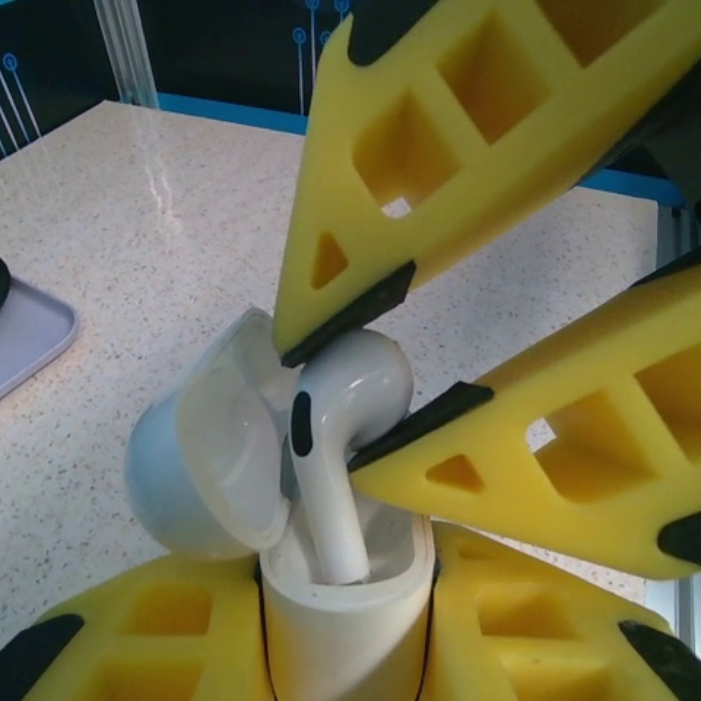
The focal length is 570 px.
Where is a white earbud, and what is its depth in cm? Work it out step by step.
Pixel: (333, 468)
Endpoints: (315, 551), (368, 331)
Size in the image = √((368 - 315)² + (551 - 331)²) = 226 px
Physical size ≈ 2.8 cm
Distance from the camera = focal length × physical size / size in the image = 570 × 2.8 / 226 = 7.1 cm
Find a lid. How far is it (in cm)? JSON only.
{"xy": [200, 468], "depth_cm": 5.9}
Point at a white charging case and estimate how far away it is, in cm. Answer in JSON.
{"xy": [349, 630], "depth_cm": 5.9}
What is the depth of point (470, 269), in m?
0.496
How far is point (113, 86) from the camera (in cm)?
77.5
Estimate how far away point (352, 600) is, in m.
0.060
